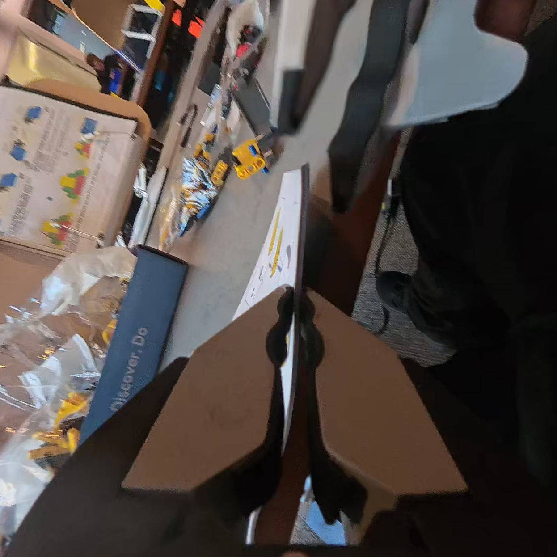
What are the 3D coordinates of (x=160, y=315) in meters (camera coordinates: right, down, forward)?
(-0.130, 0.045, 0.406)

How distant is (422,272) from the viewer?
381mm

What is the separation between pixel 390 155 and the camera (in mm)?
227

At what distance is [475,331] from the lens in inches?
13.11

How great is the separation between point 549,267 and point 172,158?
69.3cm

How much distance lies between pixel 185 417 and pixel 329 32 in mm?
108

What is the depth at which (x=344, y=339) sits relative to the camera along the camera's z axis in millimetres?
100

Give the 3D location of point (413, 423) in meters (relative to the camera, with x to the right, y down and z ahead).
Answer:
(0.029, 0.031, 0.072)

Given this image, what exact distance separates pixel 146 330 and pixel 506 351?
339 millimetres

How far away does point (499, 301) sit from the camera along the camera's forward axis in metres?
0.231

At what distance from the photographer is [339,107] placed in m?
0.249

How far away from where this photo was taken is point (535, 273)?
20.4cm

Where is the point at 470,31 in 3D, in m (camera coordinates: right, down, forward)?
(0.070, -0.087, 0.139)

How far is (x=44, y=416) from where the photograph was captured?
407 millimetres

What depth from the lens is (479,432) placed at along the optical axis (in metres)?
0.069
